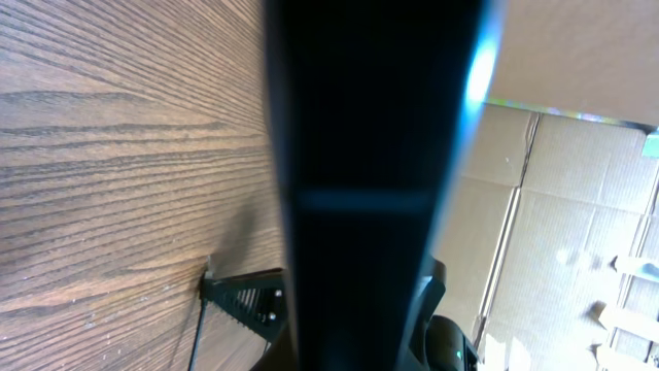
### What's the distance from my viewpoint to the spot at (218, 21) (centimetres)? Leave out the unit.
27.2

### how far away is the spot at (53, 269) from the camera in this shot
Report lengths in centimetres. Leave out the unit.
18.8

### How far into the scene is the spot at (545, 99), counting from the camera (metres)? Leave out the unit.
0.811

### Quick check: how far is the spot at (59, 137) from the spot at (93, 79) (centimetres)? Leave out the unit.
3.7

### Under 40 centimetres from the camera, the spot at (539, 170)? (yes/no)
no

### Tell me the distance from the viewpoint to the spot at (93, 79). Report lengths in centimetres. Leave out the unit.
18.5

